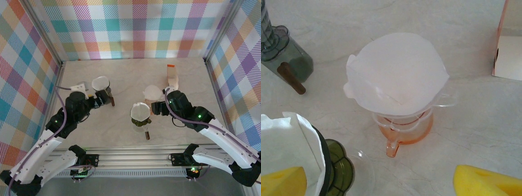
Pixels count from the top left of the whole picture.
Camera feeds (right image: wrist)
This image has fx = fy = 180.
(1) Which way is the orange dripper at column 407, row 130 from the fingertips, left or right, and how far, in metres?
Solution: right: 0.043
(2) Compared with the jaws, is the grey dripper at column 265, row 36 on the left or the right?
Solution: left
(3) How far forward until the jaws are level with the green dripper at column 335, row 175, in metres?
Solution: 0.093
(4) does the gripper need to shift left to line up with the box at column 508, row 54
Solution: No
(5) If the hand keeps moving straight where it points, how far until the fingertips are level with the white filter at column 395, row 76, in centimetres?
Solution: 14.4
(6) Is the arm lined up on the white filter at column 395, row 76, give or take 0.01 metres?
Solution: No
